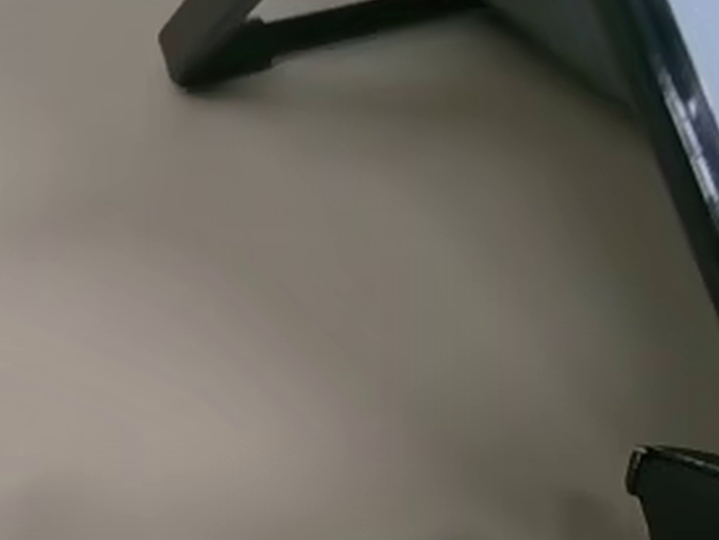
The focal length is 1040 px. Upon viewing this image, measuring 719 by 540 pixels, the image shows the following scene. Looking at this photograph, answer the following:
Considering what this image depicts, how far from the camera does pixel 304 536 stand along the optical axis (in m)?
0.12

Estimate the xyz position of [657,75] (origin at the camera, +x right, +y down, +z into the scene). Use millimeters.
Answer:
(28, -18, 108)

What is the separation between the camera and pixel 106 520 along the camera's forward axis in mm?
114

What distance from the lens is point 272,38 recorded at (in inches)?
7.12

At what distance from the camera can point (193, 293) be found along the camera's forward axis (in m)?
0.14

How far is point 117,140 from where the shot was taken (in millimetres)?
164

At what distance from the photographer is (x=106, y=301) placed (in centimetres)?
14.0

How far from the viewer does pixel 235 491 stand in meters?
0.12

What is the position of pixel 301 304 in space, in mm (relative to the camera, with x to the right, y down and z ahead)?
(-8, 5, 143)

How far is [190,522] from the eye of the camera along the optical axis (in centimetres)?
11.6

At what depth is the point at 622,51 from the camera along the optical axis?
0.11 metres

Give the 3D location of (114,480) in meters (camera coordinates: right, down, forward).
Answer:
(-0.029, 0.025, 0.118)
